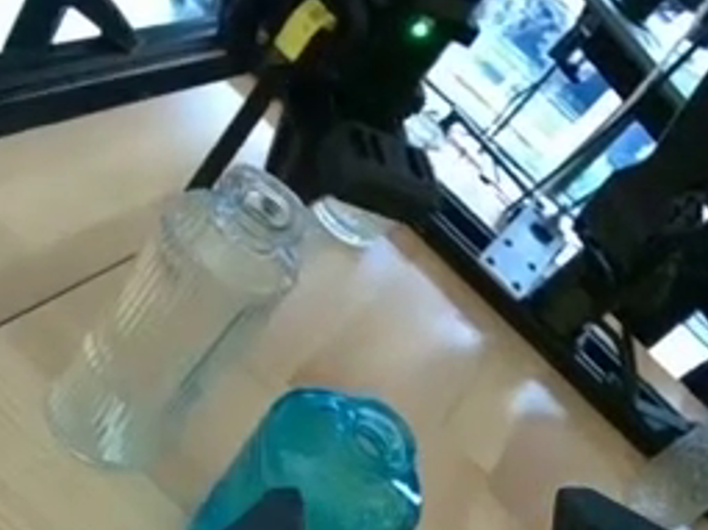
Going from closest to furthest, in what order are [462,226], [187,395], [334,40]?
[187,395]
[334,40]
[462,226]

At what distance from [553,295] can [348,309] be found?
21.9 centimetres

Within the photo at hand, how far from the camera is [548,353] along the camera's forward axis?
76.9 cm

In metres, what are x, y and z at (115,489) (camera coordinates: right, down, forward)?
(-0.097, 0.091, 0.356)

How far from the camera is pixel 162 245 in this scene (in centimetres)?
31.0

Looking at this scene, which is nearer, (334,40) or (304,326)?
(334,40)

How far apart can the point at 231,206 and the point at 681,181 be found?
46.4 centimetres

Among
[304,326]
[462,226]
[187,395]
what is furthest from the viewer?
[462,226]

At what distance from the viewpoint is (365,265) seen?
68.9 cm

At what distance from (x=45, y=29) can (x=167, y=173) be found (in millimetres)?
142

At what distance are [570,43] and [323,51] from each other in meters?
0.976

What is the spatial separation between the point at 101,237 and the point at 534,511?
33.6cm

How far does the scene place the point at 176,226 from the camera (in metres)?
0.307

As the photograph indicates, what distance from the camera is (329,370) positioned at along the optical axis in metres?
0.571

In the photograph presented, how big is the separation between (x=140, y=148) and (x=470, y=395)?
0.290 meters

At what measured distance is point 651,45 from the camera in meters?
1.223

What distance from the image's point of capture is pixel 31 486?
33.4 cm

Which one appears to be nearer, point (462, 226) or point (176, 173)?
point (176, 173)

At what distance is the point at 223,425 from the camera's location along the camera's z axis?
0.418m

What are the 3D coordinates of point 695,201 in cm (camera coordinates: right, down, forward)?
(26.0, -4.7, 69.7)

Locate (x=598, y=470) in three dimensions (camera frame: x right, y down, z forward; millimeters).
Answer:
(192, 162, 694)

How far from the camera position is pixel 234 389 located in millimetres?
441

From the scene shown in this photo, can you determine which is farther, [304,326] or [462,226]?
[462,226]
